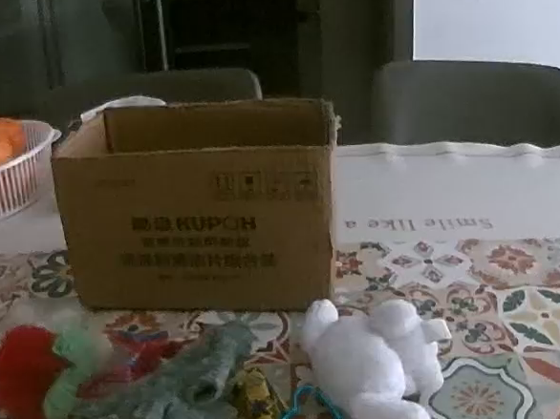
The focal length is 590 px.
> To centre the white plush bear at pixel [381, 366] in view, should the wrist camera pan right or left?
Right.
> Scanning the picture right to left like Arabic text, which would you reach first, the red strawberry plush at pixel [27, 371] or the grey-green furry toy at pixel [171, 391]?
The grey-green furry toy.
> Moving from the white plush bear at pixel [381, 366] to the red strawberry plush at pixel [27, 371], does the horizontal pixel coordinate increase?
No.
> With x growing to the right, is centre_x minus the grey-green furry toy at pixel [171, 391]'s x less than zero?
No.
